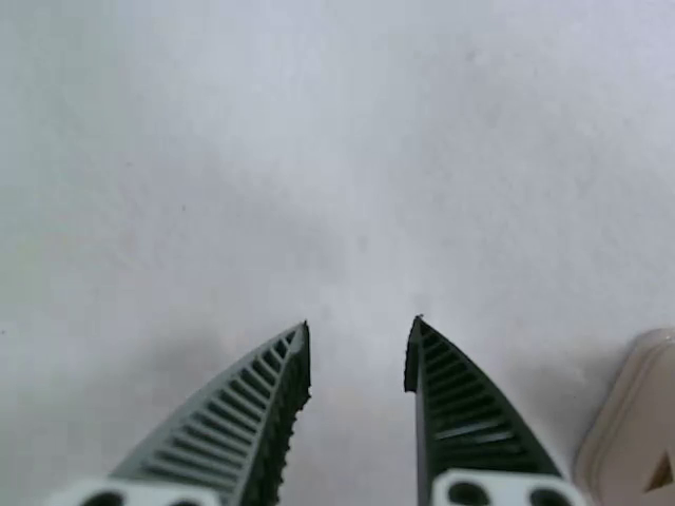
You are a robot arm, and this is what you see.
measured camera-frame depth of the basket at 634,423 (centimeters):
15
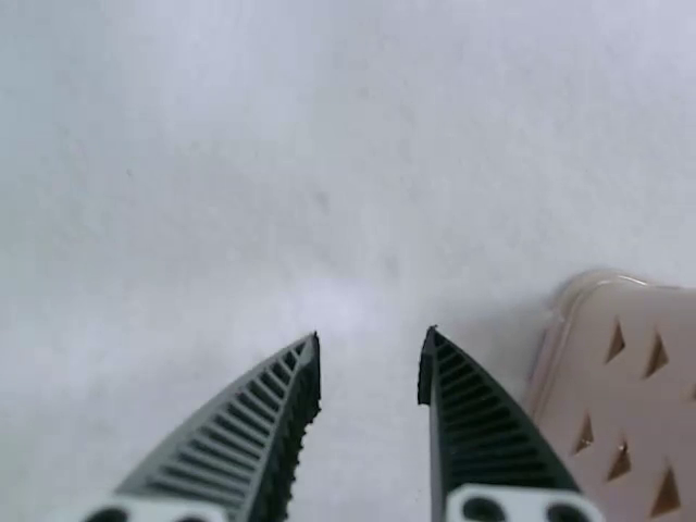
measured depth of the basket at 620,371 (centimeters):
13
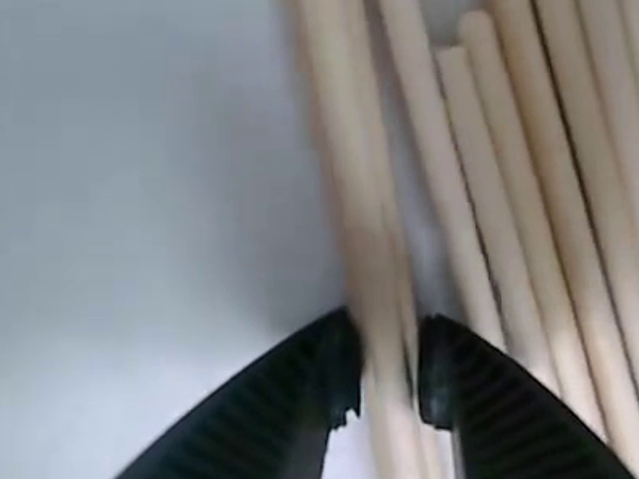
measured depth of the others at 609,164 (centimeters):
11
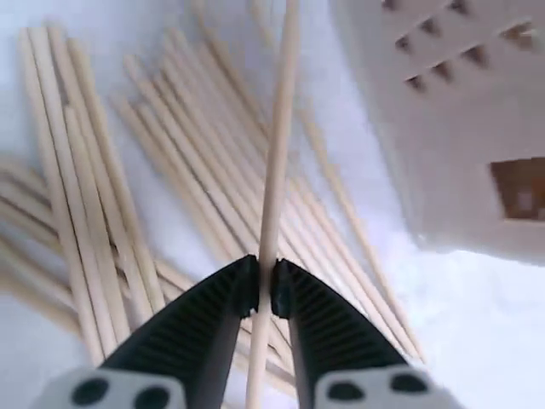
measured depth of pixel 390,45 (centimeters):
16
